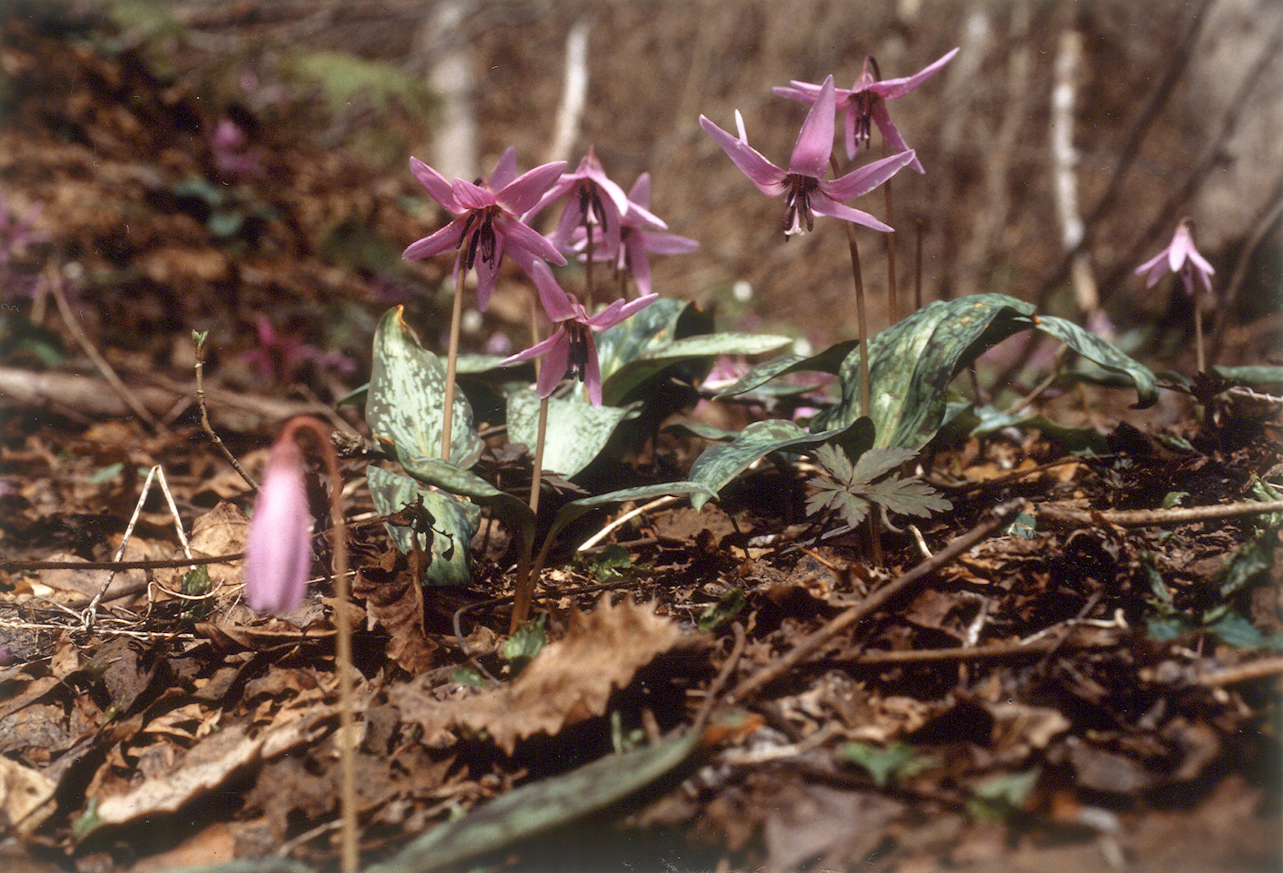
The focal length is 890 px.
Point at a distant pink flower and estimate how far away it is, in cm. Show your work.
Location: (810, 171)
Edge pixels: (700, 122), (889, 227)
Apparent span = √((889 − 700)² + (227 − 122)²) = 216 px
True span ≈ 5.7 cm
Depth = focal length × true span / apparent span = 890 × 5.7 / 216 = 23.5 cm
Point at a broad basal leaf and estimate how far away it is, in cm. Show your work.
Location: (945, 355)
Edge pixels: (814, 419), (1121, 352)
Apparent span = √((1121 − 814)² + (419 − 352)²) = 314 px
True span ≈ 9.4 cm
Depth = focal length × true span / apparent span = 890 × 9.4 / 314 = 26.6 cm
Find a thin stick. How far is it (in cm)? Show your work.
Location: (876, 602)
Edge pixels: (733, 699), (1023, 499)
Apparent span = √((1023 − 733)² + (699 − 499)²) = 352 px
True span ≈ 7.3 cm
Depth = focal length × true span / apparent span = 890 × 7.3 / 352 = 18.5 cm
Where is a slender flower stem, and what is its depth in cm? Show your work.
Location: (524, 562)
Edge pixels: (515, 631), (547, 397)
Apparent span = √((547 − 515)² + (631 − 397)²) = 236 px
True span ≈ 5.8 cm
Depth = focal length × true span / apparent span = 890 × 5.8 / 236 = 21.9 cm
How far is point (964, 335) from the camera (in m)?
0.25
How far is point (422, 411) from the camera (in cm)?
27.4
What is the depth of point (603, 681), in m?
0.18
